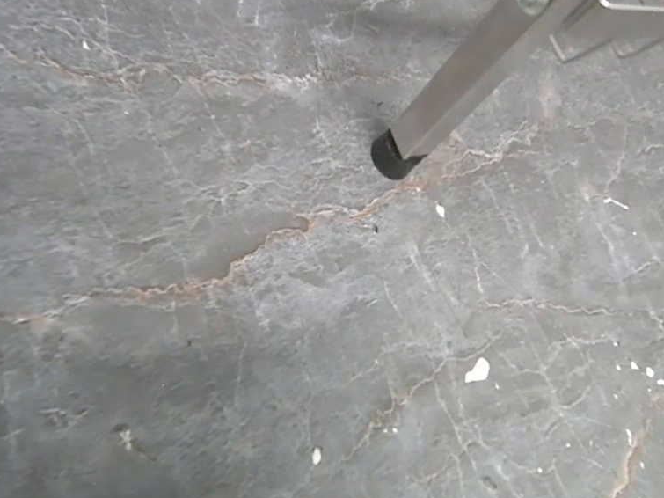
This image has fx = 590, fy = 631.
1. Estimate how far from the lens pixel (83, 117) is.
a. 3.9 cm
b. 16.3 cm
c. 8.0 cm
b
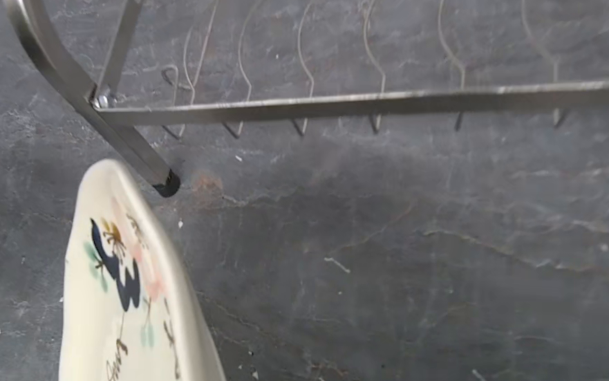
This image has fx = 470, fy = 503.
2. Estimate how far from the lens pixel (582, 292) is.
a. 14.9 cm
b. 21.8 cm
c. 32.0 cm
b
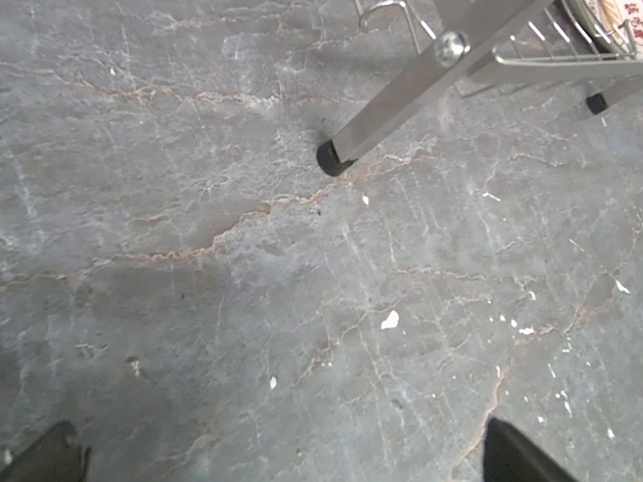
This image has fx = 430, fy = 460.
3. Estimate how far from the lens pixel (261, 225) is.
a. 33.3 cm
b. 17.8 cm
b
